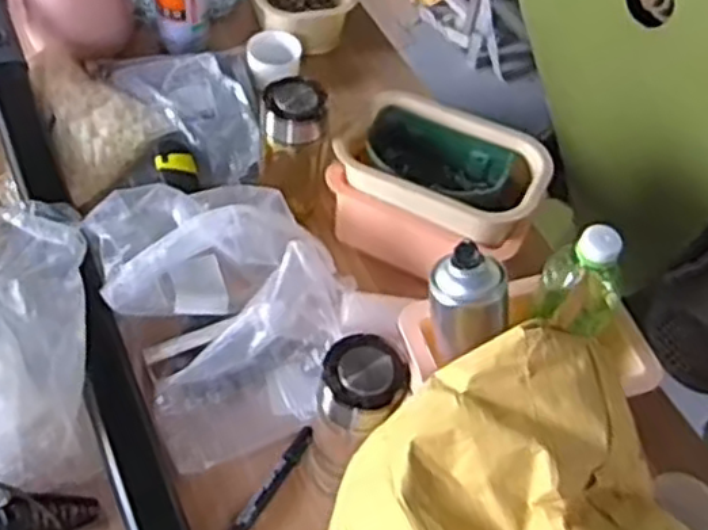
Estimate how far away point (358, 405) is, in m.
0.673
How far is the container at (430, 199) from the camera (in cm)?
89.0
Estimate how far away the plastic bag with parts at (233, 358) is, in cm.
81.1
